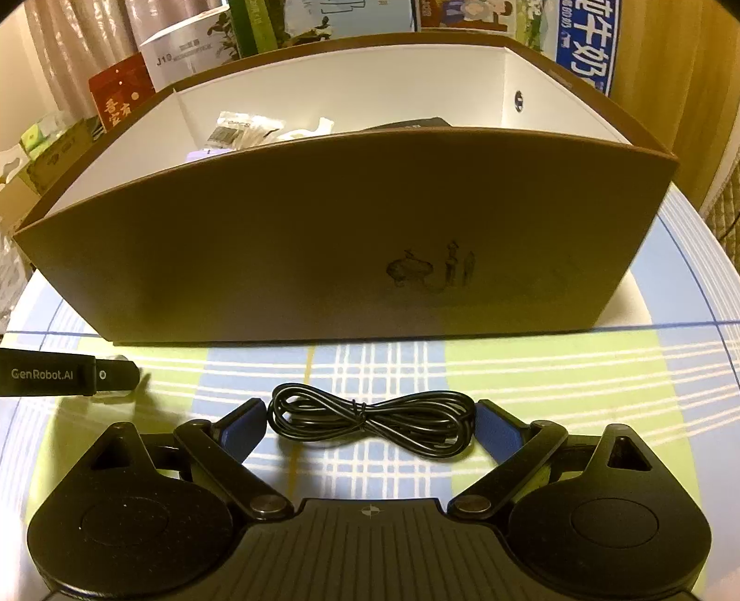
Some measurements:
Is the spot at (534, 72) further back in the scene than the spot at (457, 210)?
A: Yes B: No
A
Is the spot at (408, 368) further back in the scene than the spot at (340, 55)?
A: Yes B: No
B
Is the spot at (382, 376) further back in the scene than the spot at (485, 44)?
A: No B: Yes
A
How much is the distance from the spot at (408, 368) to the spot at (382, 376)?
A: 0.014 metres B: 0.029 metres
A
